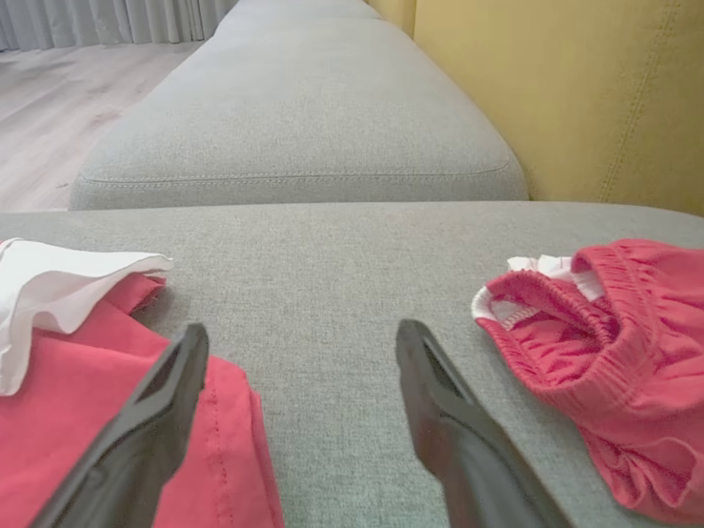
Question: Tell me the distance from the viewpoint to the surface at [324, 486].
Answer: 16.4 centimeters

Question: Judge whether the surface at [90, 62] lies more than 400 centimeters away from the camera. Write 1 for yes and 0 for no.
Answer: 0

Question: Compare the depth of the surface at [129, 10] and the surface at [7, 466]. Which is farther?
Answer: The surface at [129, 10]

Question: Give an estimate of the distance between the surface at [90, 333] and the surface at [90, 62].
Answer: 323.5 centimeters

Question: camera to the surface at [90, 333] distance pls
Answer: 19.2 centimeters

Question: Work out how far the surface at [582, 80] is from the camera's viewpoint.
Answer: 53.6 centimeters

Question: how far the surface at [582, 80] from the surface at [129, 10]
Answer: 355.9 centimeters

